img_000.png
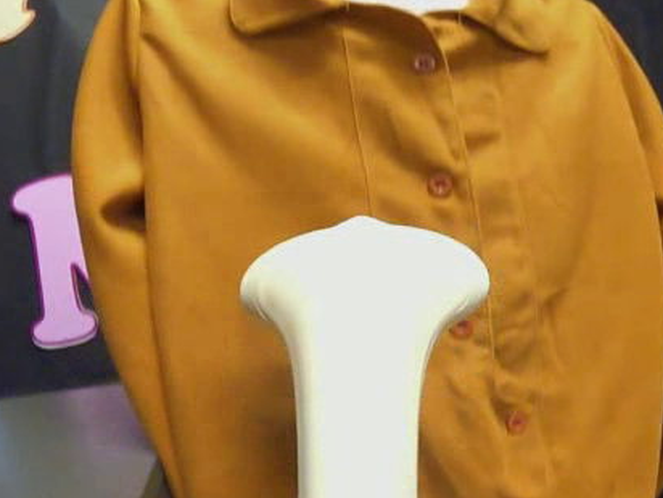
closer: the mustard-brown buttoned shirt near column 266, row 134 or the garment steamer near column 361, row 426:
garment steamer
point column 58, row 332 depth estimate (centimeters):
80.3
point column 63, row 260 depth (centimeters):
80.8
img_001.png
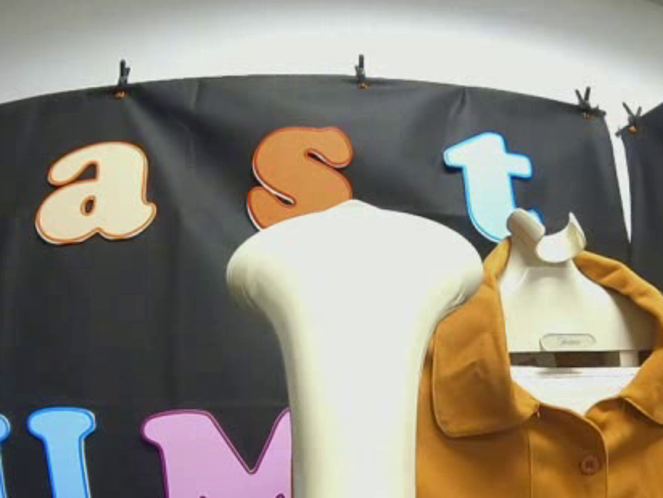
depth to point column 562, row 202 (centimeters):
112.1
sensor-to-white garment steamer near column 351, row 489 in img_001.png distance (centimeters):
11.1
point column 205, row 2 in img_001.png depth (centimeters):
124.7
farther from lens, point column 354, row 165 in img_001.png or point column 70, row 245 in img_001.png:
point column 354, row 165 in img_001.png
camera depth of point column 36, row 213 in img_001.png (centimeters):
92.2
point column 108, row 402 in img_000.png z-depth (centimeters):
41.8
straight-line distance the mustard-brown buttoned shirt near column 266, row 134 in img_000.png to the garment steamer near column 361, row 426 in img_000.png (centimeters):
24.6
